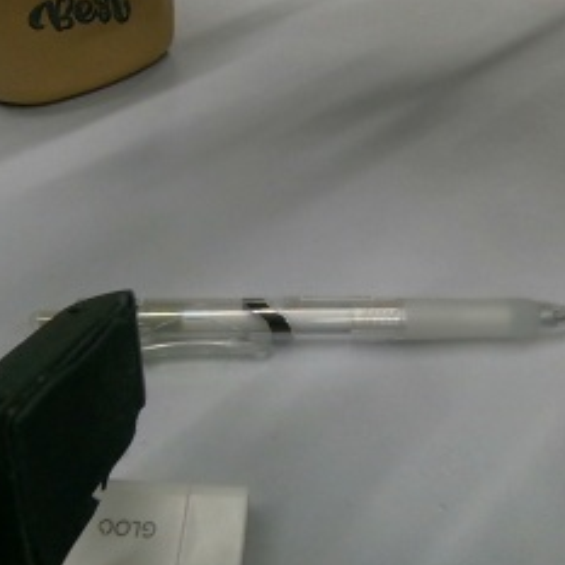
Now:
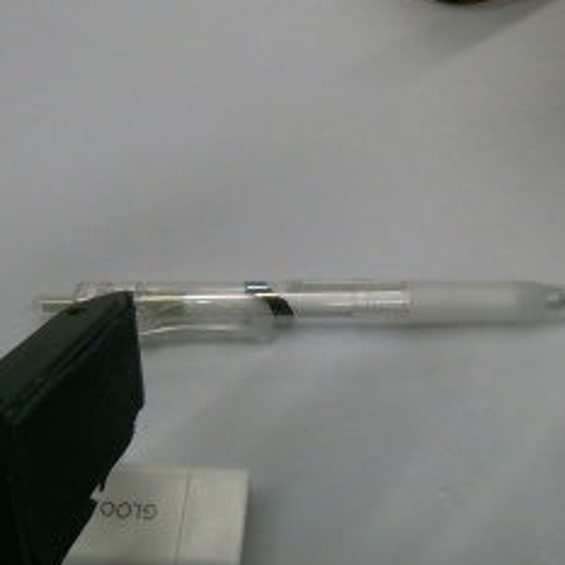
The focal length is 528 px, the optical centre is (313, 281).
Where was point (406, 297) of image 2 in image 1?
[402, 314]
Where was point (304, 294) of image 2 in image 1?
[302, 311]
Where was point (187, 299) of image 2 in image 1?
[185, 316]
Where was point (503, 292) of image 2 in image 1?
[497, 308]
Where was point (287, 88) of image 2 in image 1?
[283, 107]
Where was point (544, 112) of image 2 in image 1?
[534, 133]
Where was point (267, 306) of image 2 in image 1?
[265, 323]
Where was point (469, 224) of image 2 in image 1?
[463, 241]
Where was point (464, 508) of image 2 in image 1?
[461, 524]
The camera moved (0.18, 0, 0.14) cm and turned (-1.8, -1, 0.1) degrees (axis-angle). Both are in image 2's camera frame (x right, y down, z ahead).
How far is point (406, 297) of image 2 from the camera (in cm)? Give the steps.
Same point in image 1: (402, 314)
Lens distortion: small
Without the rotation = (402, 314) rotated by (1.8, 1, -0.1) degrees = (411, 297)
Parallax in x = 411 - 406 = 5 px, too small to triangulate
Depth ≈ 15.1 cm
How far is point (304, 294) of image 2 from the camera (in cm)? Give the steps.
Same point in image 1: (302, 311)
Lens distortion: small
Without the rotation = (302, 311) rotated by (1.8, 1, -0.1) degrees = (311, 294)
Parallax in x = 311 - 304 = 7 px, too small to triangulate
Depth ≈ 14.8 cm
